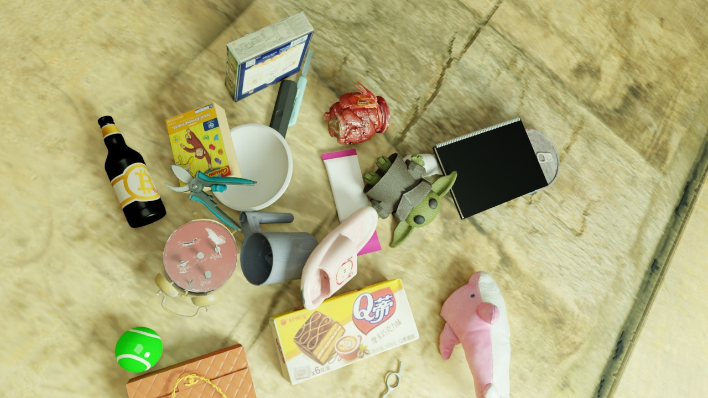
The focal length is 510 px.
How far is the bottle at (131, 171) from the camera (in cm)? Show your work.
Opposite edges: (103, 116), (150, 224)
True size across the line of sight ≈ 18.6 cm
Apparent size = √((150 - 103)² + (224 - 116)²) = 118 px
Distance from the camera = focal length × true size / apparent size = 510 × 18.6 / 118 = 80.4 cm
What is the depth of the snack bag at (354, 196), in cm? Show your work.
Opposite edges: (338, 150), (365, 254)
True size across the line of sight ≈ 19.6 cm
Apparent size = √((365 - 338)² + (254 - 150)²) = 107 px
Distance from the camera = focal length × true size / apparent size = 510 × 19.6 / 107 = 93.4 cm
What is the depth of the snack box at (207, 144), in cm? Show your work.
Opposite edges: (211, 102), (229, 176)
True size across the line of sight ≈ 12.5 cm
Apparent size = √((229 - 211)² + (176 - 102)²) = 76 px
Distance from the camera = focal length × true size / apparent size = 510 × 12.5 / 76 = 83.9 cm
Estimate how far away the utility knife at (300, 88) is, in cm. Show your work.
Opposite edges: (308, 50), (292, 125)
True size across the line of sight ≈ 14.4 cm
Apparent size = √((308 - 292)² + (125 - 50)²) = 77 px
Distance from the camera = focal length × true size / apparent size = 510 × 14.4 / 77 = 95.4 cm
